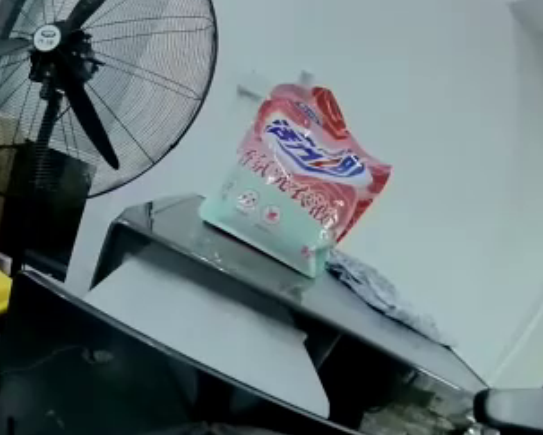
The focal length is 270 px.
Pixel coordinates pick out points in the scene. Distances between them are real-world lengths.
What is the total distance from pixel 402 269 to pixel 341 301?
86.9 centimetres

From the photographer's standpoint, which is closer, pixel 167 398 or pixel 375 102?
pixel 167 398

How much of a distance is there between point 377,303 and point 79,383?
400mm

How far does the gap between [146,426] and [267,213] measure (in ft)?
0.828

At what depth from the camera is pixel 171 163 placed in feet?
2.903

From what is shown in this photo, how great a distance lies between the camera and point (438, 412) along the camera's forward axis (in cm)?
23.8

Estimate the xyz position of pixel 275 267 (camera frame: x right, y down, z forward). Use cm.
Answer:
(0.5, 5.4, 29.6)

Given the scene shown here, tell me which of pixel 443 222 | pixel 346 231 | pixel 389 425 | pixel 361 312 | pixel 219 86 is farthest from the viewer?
pixel 443 222

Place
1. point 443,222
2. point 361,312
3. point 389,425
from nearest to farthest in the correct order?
point 389,425 < point 361,312 < point 443,222

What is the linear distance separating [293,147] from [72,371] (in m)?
0.344

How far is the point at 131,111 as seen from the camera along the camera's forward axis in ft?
2.307

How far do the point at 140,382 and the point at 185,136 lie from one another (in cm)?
89.4

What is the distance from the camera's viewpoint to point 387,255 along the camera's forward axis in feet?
3.407

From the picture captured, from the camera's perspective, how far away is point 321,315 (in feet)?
0.717

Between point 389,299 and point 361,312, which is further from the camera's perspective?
point 389,299

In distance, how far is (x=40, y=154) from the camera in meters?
0.601

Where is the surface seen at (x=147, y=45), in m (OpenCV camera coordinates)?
(-0.313, -0.501, 0.677)

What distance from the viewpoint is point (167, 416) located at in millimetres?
88

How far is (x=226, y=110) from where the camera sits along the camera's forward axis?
2.943 ft

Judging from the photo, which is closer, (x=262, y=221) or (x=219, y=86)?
(x=262, y=221)

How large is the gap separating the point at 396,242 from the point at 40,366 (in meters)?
1.122

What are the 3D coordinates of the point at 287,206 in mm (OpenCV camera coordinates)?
(18, -12, 317)

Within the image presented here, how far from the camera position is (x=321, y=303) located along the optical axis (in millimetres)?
257
